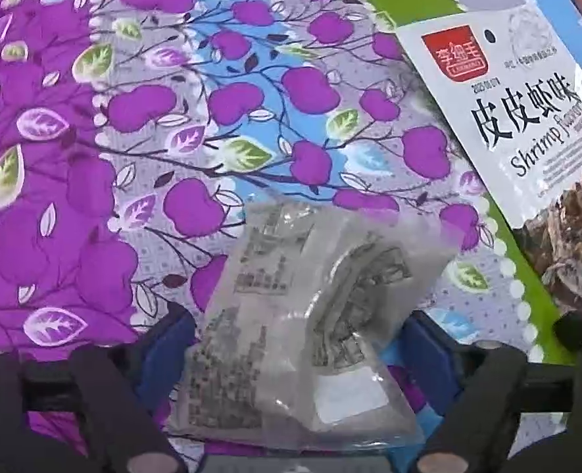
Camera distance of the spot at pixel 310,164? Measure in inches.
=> Around 7.4 inches.
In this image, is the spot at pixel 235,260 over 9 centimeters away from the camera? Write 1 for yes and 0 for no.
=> 1
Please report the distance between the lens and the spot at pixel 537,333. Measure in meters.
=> The camera is 0.169 meters from the spot at pixel 537,333.
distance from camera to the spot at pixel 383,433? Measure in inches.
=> 5.1 inches, roughly.
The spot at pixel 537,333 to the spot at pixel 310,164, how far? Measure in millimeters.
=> Estimated: 110 millimeters.
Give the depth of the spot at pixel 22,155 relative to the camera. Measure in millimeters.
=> Approximately 171 millimeters.
